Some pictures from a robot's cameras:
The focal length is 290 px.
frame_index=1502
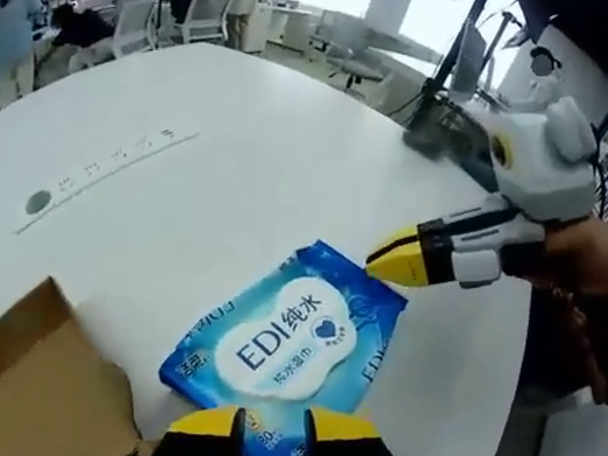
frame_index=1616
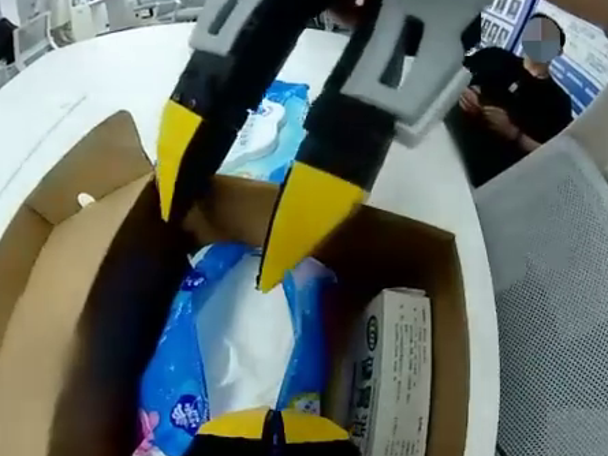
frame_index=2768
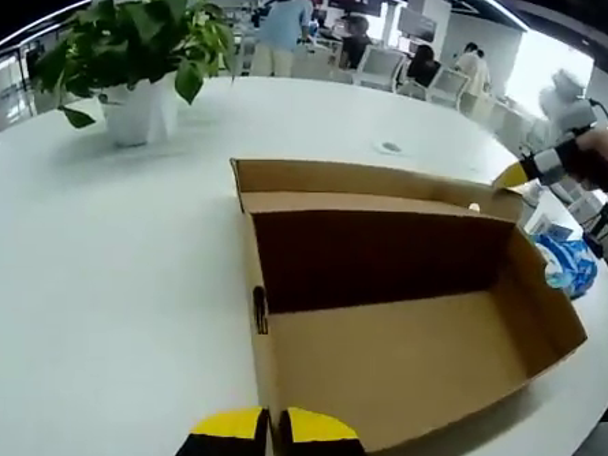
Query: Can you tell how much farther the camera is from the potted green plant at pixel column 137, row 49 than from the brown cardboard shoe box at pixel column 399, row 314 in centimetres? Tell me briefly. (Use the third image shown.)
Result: 5.7 cm more distance.
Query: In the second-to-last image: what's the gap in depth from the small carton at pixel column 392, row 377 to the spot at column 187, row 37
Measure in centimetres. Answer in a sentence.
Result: Depth difference is 39.5 cm.
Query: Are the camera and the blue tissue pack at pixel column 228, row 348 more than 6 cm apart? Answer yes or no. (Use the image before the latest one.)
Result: Yes.
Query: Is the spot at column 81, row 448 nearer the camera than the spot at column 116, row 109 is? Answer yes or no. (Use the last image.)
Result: Yes.
